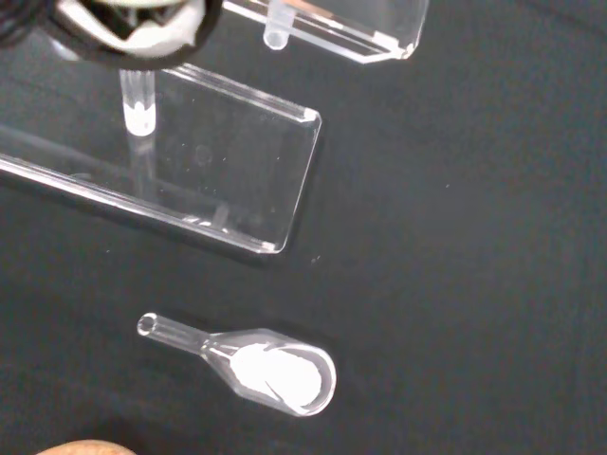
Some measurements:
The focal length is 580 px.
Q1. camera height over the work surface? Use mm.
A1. Approx. 318 millimeters

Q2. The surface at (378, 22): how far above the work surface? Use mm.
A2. Approx. 185 millimeters

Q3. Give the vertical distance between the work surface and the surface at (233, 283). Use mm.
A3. Approx. 0 millimeters

